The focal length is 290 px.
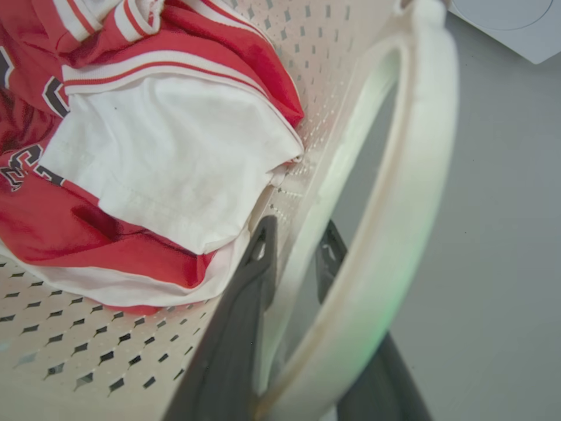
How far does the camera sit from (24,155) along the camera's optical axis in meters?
0.181

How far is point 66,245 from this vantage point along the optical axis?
18.0cm

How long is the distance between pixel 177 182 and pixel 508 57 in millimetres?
510

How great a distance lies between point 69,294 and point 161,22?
188mm

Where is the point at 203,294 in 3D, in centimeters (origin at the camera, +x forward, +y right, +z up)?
(18.8, -4.9, -5.4)

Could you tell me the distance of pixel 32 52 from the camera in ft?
0.664

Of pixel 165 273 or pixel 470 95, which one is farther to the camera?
pixel 470 95

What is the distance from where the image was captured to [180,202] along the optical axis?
0.640ft

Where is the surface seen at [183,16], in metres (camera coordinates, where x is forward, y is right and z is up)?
(0.198, -0.067, 0.134)

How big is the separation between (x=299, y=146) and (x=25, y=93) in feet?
0.644

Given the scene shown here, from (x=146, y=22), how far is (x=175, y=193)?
0.376ft

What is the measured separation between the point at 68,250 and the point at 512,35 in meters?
0.535

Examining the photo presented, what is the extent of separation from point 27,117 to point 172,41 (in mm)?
121

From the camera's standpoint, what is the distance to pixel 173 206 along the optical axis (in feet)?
0.636

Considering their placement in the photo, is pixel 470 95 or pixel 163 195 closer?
pixel 163 195

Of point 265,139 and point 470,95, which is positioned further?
point 470,95

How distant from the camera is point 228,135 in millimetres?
199

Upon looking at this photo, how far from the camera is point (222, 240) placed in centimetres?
20.1

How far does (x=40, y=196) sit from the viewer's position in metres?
0.181

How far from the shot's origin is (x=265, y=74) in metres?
0.213

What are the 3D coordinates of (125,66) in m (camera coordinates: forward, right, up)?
(0.190, -0.101, 0.095)
